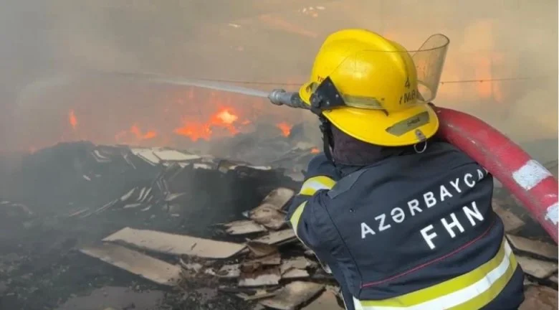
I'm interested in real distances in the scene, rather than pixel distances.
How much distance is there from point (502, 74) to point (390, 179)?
3.06 metres

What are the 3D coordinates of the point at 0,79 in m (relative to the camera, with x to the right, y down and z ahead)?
(-1.64, -0.44, 3.27)

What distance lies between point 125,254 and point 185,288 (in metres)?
0.44

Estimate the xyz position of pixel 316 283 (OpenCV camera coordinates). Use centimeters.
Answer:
(17, 57, 250)

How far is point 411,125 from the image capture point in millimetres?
1405

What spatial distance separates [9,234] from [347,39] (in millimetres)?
2224

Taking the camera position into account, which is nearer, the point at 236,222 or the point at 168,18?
the point at 236,222

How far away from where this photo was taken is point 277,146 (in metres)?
4.26

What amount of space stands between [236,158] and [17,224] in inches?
61.9

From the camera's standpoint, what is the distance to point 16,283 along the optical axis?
2.45 meters

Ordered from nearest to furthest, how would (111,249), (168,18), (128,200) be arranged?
1. (111,249)
2. (128,200)
3. (168,18)

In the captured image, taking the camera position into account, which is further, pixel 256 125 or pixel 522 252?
pixel 256 125

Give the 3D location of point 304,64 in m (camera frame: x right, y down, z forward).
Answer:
(0.19, -0.70, 4.31)

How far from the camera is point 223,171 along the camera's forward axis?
3.53 meters

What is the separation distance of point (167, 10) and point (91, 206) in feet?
4.78

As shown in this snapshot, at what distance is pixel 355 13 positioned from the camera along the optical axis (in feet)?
13.8

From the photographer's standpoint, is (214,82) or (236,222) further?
(214,82)

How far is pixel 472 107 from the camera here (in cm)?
405

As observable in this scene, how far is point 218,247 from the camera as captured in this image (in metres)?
2.76

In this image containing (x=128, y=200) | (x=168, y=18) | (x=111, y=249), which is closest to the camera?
(x=111, y=249)

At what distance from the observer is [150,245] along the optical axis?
2.78m

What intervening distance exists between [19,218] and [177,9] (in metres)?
1.73

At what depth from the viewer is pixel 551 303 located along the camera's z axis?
2369mm
